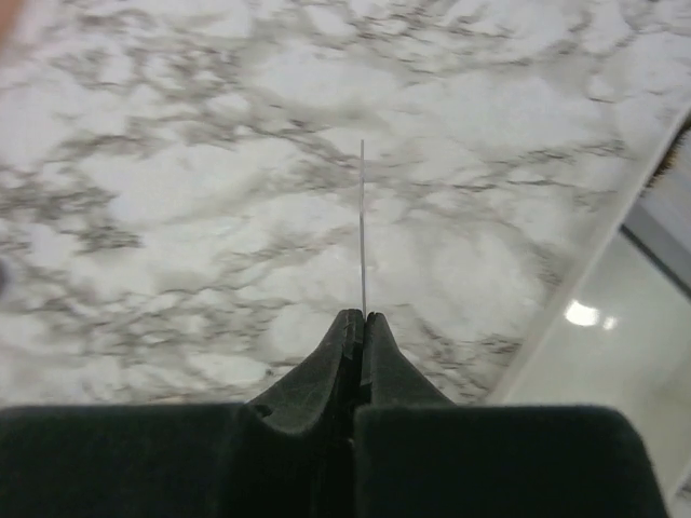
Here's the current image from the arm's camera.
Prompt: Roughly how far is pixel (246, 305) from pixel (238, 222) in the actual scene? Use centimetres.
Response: Roughly 7.1 centimetres.

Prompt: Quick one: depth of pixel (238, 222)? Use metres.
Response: Depth: 0.407 metres.

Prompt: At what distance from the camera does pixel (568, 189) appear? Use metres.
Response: That's 0.334 metres.

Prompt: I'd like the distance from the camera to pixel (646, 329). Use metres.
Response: It's about 0.308 metres away.

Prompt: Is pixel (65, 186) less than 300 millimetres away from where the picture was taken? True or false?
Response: false

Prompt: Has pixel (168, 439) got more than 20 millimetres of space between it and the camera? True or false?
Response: true

